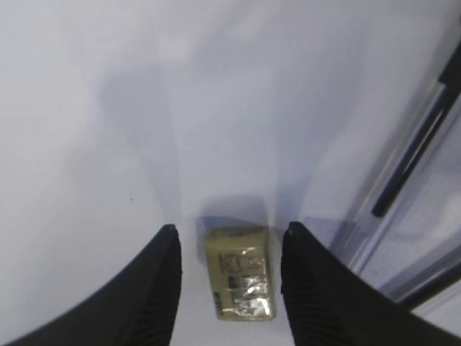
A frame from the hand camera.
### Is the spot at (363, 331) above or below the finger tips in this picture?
below

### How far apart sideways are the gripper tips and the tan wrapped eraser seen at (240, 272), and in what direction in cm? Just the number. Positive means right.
0.4

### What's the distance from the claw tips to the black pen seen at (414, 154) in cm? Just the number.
6.5

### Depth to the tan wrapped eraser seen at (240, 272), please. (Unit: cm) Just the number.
12.3

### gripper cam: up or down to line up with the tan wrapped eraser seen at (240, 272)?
down

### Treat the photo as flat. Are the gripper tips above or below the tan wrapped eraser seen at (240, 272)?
above

